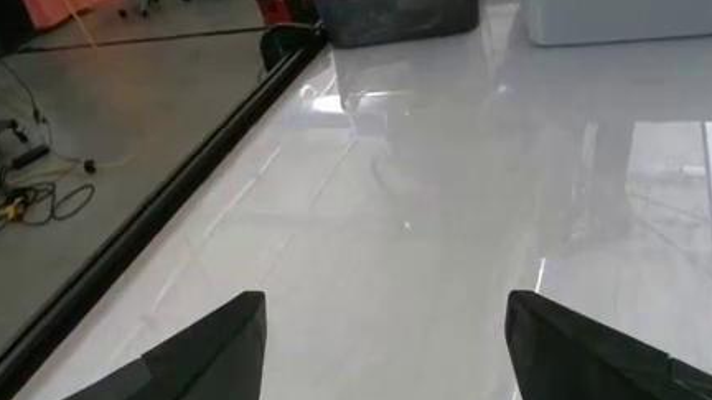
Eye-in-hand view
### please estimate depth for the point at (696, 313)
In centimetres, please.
27.1 centimetres

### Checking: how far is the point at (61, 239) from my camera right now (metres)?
2.132 metres

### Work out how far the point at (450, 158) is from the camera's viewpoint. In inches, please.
16.8 inches

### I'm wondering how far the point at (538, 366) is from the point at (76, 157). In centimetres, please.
301.5 centimetres

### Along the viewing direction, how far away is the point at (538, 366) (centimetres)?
9.2 centimetres

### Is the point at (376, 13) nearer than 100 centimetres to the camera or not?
yes

